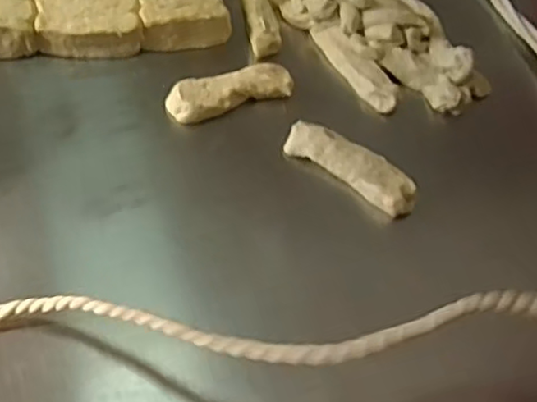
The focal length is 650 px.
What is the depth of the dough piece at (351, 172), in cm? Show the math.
Endpoints: (290, 129), (414, 203)
True span ≈ 14.5 cm
Apparent span = √((414 - 290)² + (203 - 129)²) = 144 px
Depth = focal length × true span / apparent span = 650 × 14.5 / 144 = 65.5 cm
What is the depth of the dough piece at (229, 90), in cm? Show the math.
Endpoints: (164, 108), (291, 76)
True span ≈ 14.2 cm
Apparent span = √((291 - 164)² + (108 - 76)²) = 131 px
Depth = focal length × true span / apparent span = 650 × 14.2 / 131 = 70.5 cm
